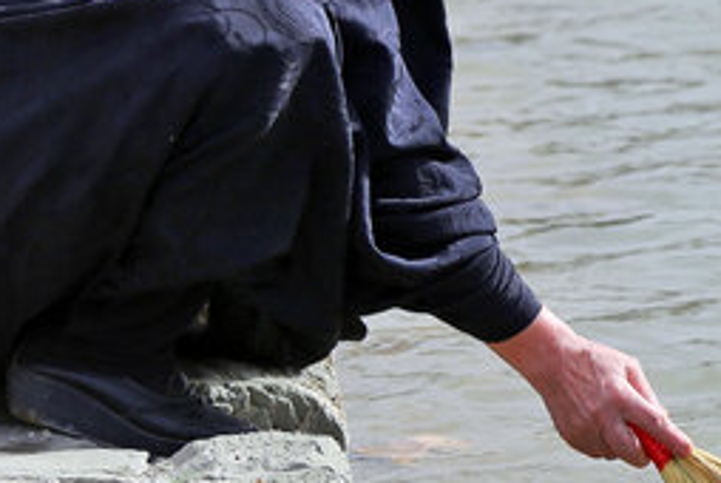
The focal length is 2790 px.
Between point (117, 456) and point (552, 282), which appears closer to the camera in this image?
point (117, 456)

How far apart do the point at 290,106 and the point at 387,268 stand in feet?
0.71

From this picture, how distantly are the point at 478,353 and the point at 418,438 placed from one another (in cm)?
45

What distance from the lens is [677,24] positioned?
7.31m

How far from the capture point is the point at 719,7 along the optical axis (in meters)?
7.48

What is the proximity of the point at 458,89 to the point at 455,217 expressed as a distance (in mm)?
3620

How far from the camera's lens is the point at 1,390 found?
3453 millimetres

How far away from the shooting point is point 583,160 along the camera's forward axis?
603 centimetres

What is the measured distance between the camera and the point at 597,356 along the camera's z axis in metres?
3.29

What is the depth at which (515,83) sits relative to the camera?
22.4ft

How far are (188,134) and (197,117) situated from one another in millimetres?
23

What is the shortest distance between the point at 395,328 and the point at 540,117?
5.15ft

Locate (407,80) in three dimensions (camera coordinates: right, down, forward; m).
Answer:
(0.06, -0.19, 3.28)

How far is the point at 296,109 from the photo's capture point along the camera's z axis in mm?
3143

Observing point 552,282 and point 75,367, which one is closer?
point 75,367

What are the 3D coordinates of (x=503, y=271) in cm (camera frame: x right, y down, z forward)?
(17, 3, 323)

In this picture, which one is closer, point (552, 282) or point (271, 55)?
point (271, 55)

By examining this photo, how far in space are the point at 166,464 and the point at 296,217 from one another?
0.32 meters

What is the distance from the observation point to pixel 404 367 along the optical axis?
4.73 m

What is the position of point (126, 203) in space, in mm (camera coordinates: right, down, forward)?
(-266, -44, 3192)

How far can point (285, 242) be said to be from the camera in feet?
10.5
